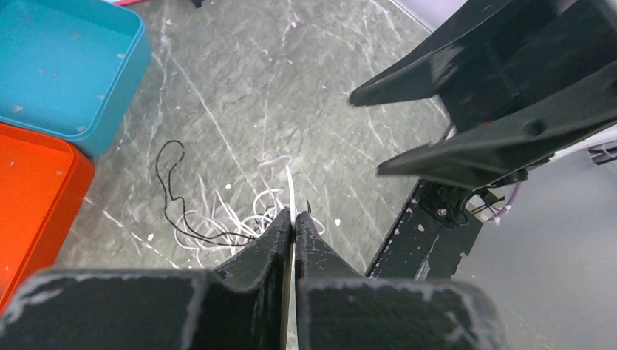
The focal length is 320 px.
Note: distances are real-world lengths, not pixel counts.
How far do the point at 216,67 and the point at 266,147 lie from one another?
0.469 ft

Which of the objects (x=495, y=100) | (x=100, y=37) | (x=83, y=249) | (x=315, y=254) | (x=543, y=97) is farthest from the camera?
(x=100, y=37)

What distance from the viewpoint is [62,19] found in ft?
1.409

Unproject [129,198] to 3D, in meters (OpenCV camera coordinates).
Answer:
(-0.221, 0.029, 0.391)

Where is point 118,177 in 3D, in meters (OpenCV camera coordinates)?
(-0.236, 0.004, 0.395)

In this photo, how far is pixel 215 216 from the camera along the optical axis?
1.355 ft

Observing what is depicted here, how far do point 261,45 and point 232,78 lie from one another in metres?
0.079

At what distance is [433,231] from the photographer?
49.2cm

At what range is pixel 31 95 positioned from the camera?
1.288 ft

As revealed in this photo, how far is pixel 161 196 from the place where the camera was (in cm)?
40.2

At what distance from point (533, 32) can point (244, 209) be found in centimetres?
35.0

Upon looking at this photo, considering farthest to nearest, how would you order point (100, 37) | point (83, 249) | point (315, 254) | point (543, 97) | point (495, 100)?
point (100, 37)
point (83, 249)
point (495, 100)
point (543, 97)
point (315, 254)

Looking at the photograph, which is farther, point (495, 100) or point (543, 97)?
point (495, 100)

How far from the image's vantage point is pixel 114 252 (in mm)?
370

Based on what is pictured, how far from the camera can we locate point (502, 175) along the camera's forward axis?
0.195 metres

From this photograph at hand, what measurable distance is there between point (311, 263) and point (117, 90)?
0.397m

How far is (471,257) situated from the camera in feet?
1.627

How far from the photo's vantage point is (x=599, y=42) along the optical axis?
0.489ft

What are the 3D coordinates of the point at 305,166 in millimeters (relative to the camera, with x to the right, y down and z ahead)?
(-4, -13, 468)

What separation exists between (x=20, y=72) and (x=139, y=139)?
0.163m

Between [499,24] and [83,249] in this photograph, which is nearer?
[499,24]

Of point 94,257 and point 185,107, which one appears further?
point 185,107

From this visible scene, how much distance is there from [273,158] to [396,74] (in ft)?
0.941
